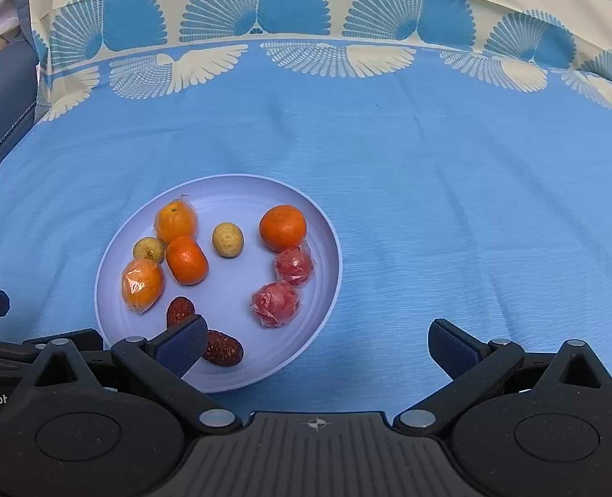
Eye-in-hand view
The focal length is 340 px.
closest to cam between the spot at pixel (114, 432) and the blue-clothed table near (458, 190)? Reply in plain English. Of the two, the spot at pixel (114, 432) and the blue-clothed table near (458, 190), the one nearest the camera is the spot at pixel (114, 432).
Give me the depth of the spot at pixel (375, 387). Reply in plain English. From the lens, the spot at pixel (375, 387) is about 21.1 centimetres away.
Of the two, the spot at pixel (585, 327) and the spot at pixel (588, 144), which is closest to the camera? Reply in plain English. Weighing the spot at pixel (585, 327) against the spot at pixel (588, 144) for camera distance, the nearer is the spot at pixel (585, 327).
